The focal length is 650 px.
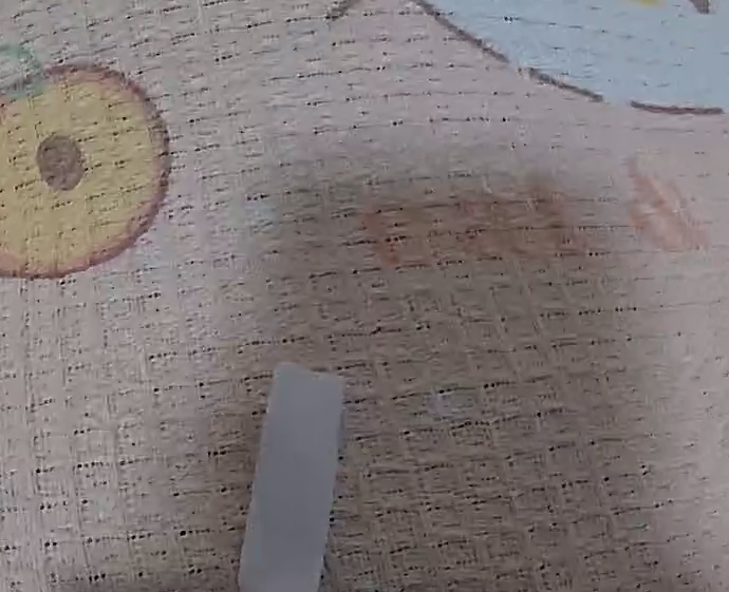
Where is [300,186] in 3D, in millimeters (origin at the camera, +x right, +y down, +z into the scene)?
(-17, -29, 172)

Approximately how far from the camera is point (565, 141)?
0.19m

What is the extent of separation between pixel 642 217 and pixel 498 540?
103mm

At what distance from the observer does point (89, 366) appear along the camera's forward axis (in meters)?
0.14

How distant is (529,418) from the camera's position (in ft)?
0.47

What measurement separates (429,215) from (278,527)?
8.8cm

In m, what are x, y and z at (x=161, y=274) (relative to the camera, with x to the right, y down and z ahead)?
(-0.050, -0.006, 0.159)

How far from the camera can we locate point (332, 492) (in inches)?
5.21

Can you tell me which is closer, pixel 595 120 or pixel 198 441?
pixel 198 441

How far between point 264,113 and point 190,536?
0.11 metres

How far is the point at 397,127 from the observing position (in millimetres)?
180

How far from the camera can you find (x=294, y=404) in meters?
0.14

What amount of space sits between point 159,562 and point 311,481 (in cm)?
3.6

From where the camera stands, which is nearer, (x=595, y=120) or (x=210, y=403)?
(x=210, y=403)

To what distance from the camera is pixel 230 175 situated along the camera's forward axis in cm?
17.1

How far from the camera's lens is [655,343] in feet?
0.51

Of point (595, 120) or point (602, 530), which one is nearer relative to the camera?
point (602, 530)

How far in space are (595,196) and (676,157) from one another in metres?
0.04

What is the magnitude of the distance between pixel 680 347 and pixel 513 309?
0.04 m

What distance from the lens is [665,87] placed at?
0.658 feet

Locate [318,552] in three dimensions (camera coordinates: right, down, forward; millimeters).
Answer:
(-9, 51, 125)
